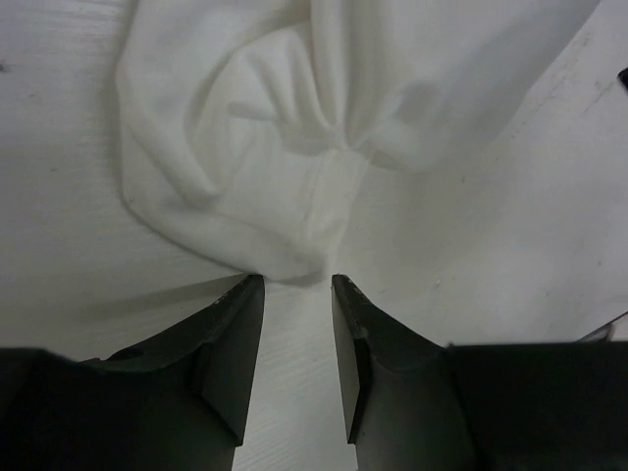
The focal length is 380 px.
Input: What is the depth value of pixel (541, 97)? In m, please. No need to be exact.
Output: 0.22 meters
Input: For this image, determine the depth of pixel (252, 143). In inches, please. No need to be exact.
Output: 5 inches
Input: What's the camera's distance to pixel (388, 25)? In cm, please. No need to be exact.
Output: 11 centimeters
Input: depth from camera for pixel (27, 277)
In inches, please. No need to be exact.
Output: 4 inches
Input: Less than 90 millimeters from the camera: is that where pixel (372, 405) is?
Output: Yes
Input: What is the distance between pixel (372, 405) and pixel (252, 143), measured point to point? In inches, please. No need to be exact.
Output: 4 inches
